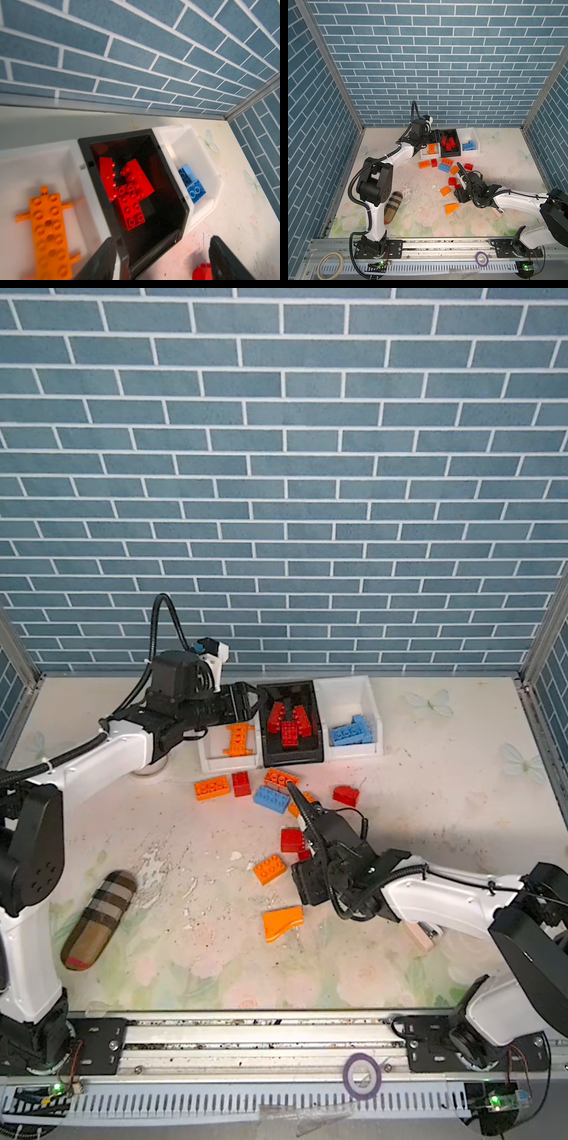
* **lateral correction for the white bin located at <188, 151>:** Right
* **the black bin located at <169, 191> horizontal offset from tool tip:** Right: 0.01 m
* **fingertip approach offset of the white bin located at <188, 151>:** 0.26 m
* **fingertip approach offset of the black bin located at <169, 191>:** 0.14 m
